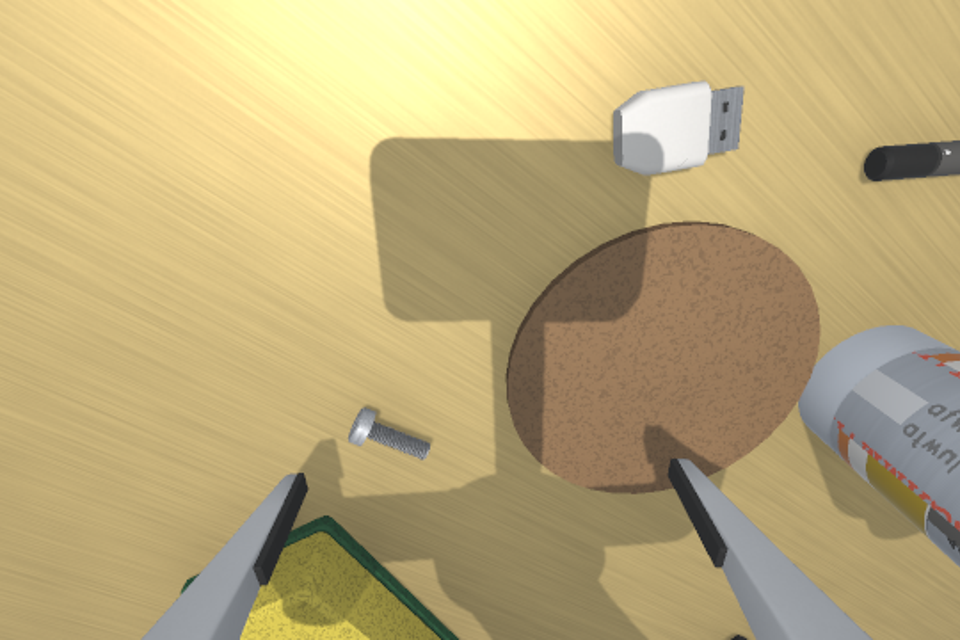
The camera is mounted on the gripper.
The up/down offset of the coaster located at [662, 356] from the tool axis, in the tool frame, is 22 millimeters up.
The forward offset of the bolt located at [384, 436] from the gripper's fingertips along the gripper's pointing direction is 18 millimeters.
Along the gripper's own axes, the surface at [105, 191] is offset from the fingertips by 94 millimeters to the left, 73 millimeters up and 22 millimeters forward.
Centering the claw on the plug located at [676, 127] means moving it 44 millimeters to the right and 88 millimeters up.
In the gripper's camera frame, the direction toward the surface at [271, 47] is up.
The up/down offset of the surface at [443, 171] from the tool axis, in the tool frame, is 77 millimeters up.
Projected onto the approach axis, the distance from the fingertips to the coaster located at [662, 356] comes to 26 millimeters.
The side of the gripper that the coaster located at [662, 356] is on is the right.
